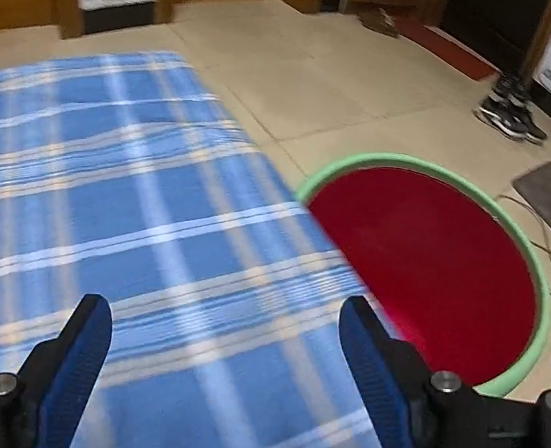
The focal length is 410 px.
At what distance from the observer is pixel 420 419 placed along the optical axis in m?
0.07

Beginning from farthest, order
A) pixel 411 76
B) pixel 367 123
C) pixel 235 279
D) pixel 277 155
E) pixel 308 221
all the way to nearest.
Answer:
pixel 411 76, pixel 367 123, pixel 277 155, pixel 308 221, pixel 235 279

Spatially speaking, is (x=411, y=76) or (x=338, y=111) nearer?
(x=338, y=111)

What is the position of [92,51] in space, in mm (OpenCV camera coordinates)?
(-743, -705, 1457)

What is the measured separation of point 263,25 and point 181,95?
5.735 ft

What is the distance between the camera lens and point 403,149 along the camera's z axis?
1.37 metres

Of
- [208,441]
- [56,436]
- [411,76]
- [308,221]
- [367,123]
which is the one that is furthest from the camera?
[411,76]

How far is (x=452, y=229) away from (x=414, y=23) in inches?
102.16

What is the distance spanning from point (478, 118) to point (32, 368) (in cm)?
194.2

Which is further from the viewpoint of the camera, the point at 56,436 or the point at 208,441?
the point at 208,441

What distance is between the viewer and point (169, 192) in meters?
0.28

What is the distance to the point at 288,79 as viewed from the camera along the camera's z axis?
5.047 feet

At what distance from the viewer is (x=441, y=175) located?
15.01 inches

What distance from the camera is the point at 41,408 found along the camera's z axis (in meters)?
0.07

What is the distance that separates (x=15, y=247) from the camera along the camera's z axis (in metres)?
0.22

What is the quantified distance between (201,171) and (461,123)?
1.60 m

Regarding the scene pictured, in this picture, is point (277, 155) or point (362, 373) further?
point (277, 155)

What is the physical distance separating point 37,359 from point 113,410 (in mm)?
121

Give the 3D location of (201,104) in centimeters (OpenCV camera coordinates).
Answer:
(-6.7, -10.9, 35.9)

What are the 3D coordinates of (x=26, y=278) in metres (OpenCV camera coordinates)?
(-0.148, 0.035, 0.212)

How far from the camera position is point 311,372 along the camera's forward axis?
215 millimetres

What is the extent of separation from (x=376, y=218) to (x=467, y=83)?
1.92 metres

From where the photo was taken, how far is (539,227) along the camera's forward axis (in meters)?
1.24
